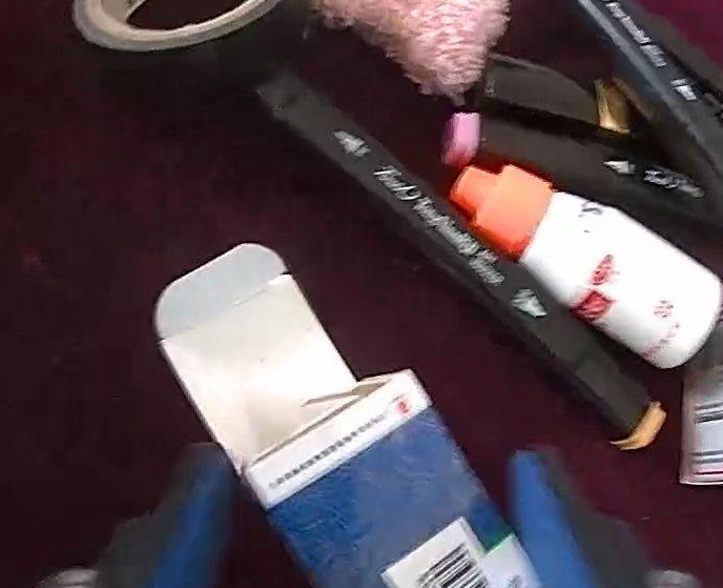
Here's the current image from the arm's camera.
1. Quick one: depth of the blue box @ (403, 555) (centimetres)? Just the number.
10.5
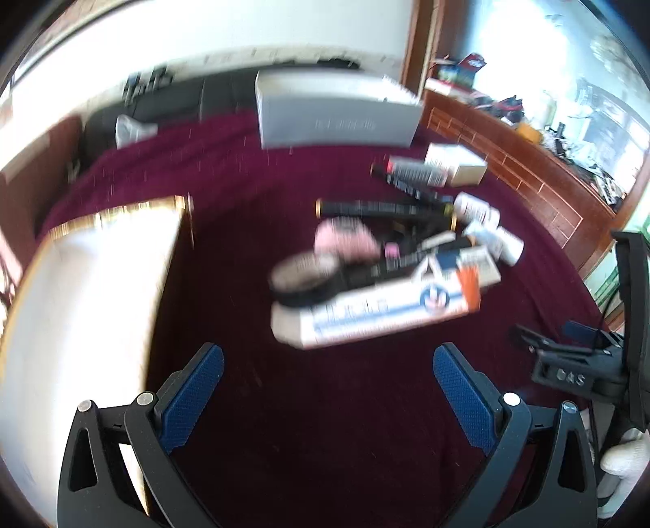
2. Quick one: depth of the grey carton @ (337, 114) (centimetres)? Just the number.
32.3
